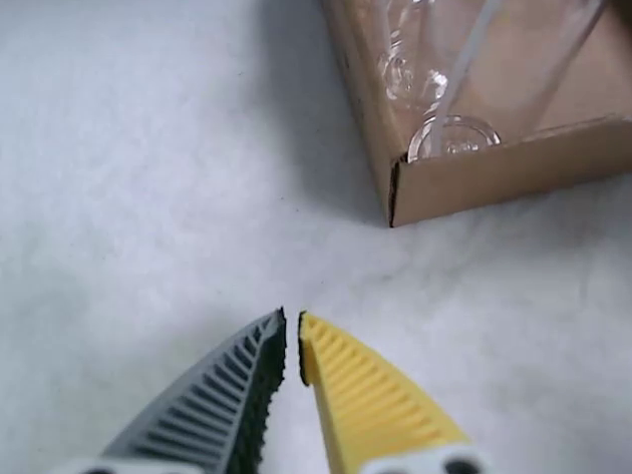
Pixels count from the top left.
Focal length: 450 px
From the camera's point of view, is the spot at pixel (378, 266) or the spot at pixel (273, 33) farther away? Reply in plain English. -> the spot at pixel (273, 33)
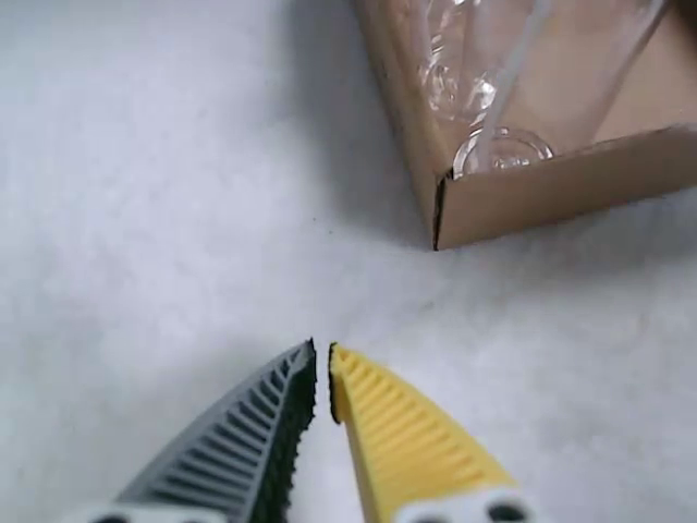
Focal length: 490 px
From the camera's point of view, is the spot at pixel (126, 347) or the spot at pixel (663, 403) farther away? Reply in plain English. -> the spot at pixel (126, 347)
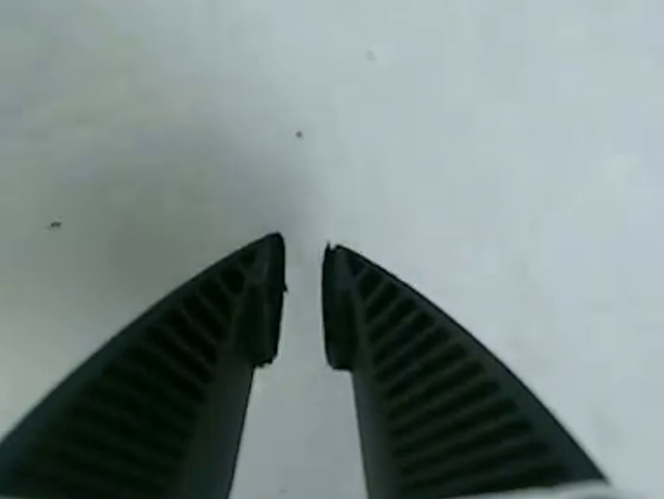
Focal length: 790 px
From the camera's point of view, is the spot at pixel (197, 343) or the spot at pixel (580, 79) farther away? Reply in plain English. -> the spot at pixel (580, 79)
